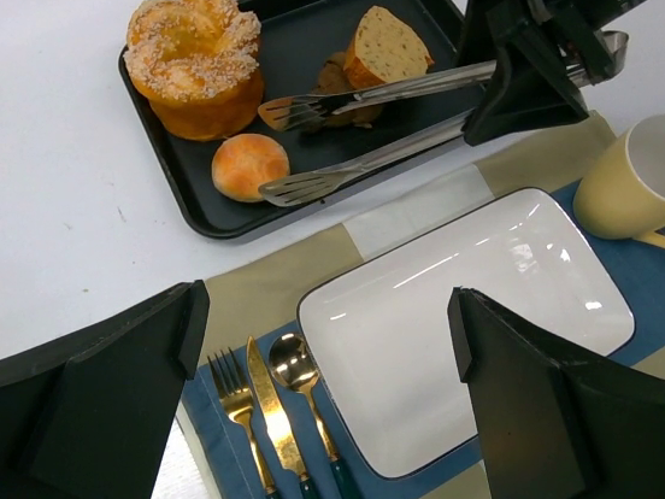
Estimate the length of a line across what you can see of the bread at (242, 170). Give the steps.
True size ≈ 6.4 cm
Edges: (220, 192), (273, 141)
Size in pixels = √((273 - 220)² + (192 - 141)²) = 74 px
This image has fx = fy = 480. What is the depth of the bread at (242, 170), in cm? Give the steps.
Distance = focal length × true size / size in pixels = 480 × 6.4 / 74 = 41.5 cm
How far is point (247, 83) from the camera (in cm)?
41.4
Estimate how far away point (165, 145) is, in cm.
43.6
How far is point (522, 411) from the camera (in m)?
0.097
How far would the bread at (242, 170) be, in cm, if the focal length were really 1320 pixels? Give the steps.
Distance = focal length × true size / size in pixels = 1320 × 6.4 / 74 = 114.2 cm
